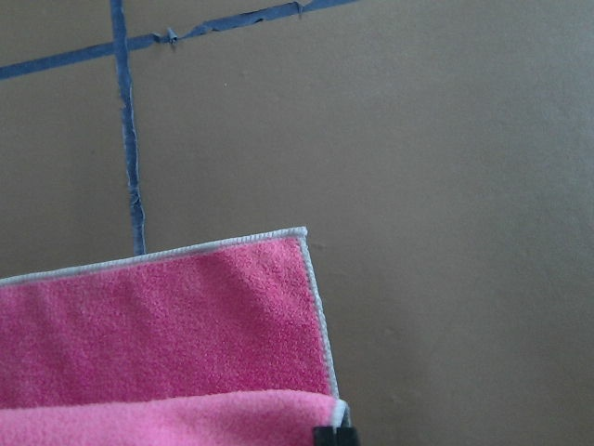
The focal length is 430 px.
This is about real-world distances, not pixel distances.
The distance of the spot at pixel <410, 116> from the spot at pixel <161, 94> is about 167 mm.
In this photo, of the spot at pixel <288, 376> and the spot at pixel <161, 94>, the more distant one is the spot at pixel <161, 94>.
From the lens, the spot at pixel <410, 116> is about 276 mm away.
